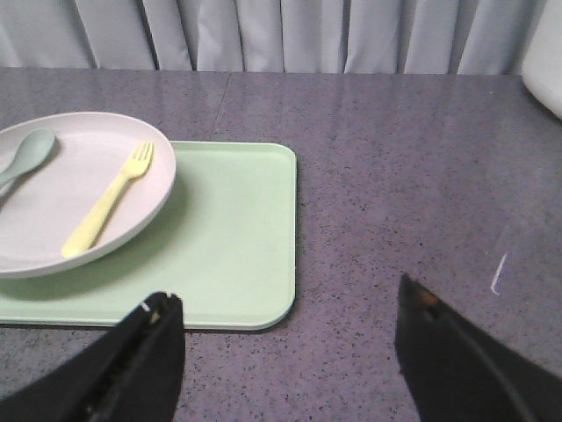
By how much, and which way, is the plate near (44, 204) off to the side of the gripper?
(A) right 9.7 in (B) left 9.7 in
(B) left 9.7 in

The tray near (217, 248) sideways from the fingers: how far?
(A) left 2.4 in (B) right 2.4 in
(A) left 2.4 in

What's the approach distance from the fingertips to the fork near (84, 235)?
(A) 10.9 in (B) 16.7 in
(A) 10.9 in

How far to go forward till I'm level with the plate near (44, 204)?
(A) 12.7 in (B) 25.3 in (C) 50.7 in
(A) 12.7 in

How far is it, along the gripper's heading, from the fingertips to the tray near (217, 248)?
(A) 10.4 in (B) 17.2 in
(A) 10.4 in

